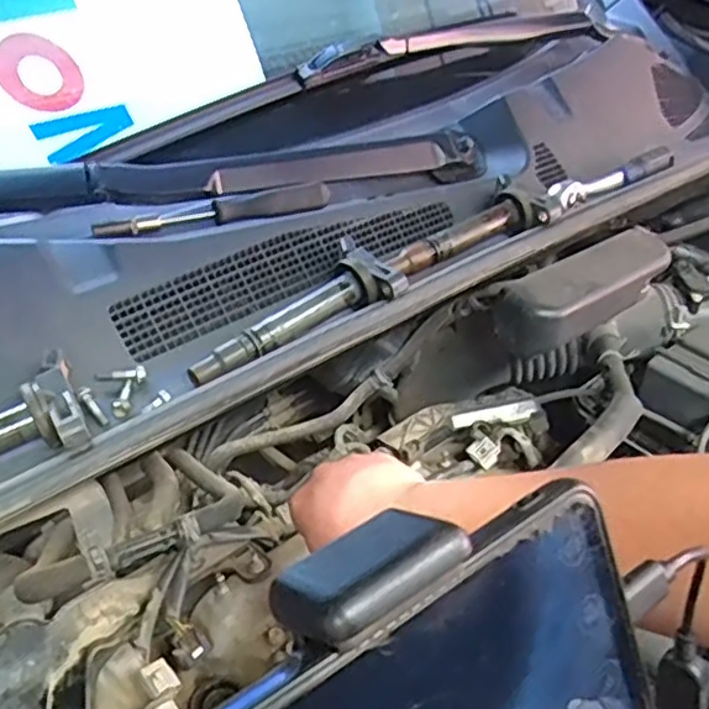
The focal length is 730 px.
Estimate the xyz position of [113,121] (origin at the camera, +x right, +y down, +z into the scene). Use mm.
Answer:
(-434, -419, 1317)

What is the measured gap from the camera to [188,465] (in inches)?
24.28

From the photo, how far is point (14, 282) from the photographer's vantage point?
19.32 inches

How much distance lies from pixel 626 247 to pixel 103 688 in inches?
25.61

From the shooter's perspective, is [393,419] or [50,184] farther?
[393,419]

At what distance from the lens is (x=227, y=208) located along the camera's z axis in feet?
1.942

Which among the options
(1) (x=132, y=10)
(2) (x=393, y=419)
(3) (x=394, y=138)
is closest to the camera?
(3) (x=394, y=138)

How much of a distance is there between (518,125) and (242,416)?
0.520m

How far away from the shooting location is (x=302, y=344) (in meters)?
0.496

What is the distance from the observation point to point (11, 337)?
0.480 metres

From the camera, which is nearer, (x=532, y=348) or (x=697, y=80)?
(x=532, y=348)

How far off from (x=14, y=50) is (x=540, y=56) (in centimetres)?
99.7

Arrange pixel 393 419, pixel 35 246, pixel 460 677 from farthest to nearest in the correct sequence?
1. pixel 393 419
2. pixel 35 246
3. pixel 460 677

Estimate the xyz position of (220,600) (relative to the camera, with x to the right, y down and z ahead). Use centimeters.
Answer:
(-11.0, 20.3, 60.2)

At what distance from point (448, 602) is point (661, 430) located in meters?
0.717

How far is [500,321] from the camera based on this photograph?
0.712 meters

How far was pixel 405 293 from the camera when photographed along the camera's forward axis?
537 millimetres

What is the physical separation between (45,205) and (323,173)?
0.246 m

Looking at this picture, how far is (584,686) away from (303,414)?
92.6 centimetres

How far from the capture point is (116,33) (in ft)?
5.001

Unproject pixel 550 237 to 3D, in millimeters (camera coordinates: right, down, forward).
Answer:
(171, -102, 639)

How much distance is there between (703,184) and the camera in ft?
2.989

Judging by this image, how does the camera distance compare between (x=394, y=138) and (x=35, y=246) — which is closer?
(x=35, y=246)
